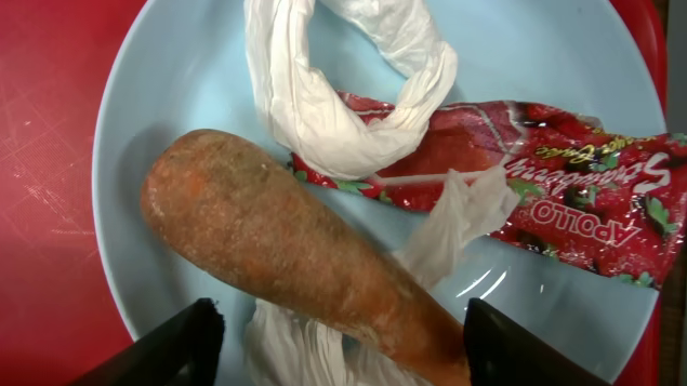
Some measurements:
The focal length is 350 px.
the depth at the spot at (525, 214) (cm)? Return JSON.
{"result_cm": 11.3}
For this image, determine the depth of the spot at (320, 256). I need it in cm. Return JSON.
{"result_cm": 8.8}
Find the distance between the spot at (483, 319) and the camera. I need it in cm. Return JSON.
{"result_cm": 8.3}
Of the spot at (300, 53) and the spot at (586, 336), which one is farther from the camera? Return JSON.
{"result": "spot at (586, 336)"}
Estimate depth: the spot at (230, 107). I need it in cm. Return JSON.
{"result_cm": 10.8}
